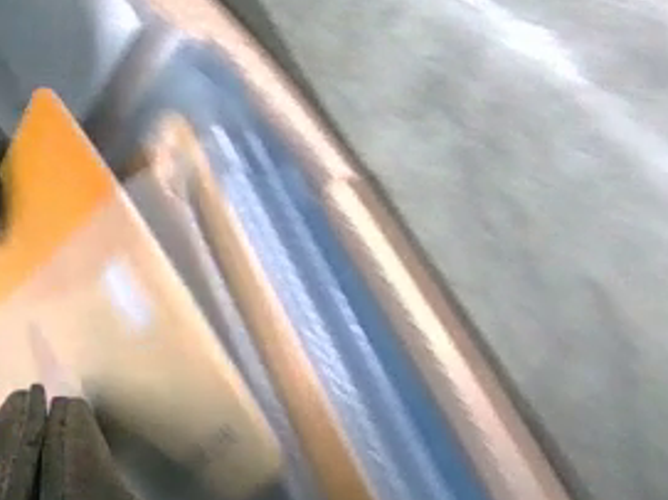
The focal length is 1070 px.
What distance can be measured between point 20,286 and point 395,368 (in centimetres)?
6.2

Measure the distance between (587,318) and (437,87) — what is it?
0.087 feet

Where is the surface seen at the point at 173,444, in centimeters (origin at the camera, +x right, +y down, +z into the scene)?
(-2.0, 2.5, 13.4)

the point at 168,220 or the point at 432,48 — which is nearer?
the point at 432,48

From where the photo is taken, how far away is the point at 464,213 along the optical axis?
11.3cm

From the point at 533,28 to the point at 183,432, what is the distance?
0.208 feet

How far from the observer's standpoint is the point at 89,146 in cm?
13.6

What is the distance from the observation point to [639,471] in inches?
4.20

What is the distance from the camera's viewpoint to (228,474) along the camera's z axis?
0.426ft

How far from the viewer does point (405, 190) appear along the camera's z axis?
117 millimetres

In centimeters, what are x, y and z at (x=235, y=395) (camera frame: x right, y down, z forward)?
(-1.2, 1.7, 12.7)

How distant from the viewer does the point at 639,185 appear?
100 mm

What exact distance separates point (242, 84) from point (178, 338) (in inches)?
1.25

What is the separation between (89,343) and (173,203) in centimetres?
2.6

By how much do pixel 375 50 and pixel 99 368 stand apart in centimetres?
5.7

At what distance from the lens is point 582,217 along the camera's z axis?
104 mm

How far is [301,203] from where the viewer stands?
122 mm

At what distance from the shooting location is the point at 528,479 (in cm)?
11.2

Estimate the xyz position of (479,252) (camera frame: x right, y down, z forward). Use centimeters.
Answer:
(1.4, 0.0, 11.2)
